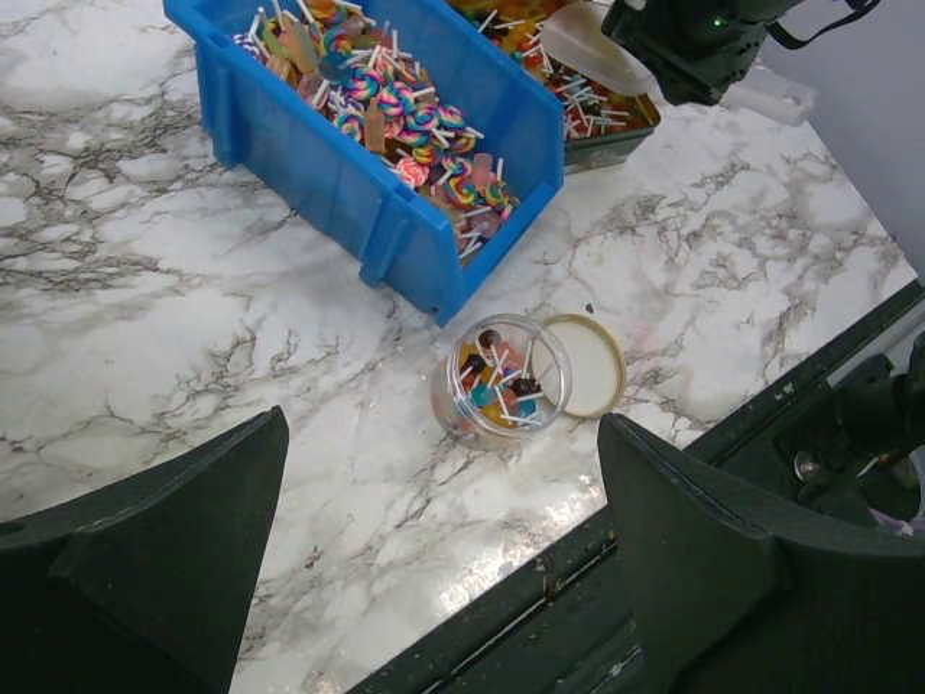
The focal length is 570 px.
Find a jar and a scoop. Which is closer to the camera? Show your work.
Jar: pixel (489, 408), depth ≈ 37.8 cm
Scoop: pixel (573, 39), depth ≈ 46.0 cm
Comparison: 37.8 < 46.0
Closer: jar
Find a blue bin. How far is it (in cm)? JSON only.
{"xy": [262, 129], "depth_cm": 35.8}
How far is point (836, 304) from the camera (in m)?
0.595
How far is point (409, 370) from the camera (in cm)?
40.8
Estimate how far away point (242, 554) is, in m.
0.118
